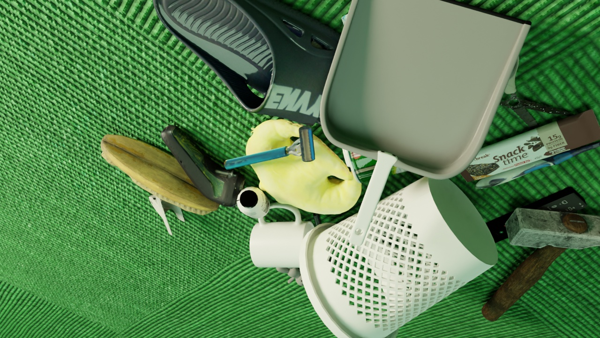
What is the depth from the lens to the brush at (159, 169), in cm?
65.0
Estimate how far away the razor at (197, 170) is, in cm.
62.4
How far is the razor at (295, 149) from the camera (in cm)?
53.1
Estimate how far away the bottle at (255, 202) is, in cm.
62.2
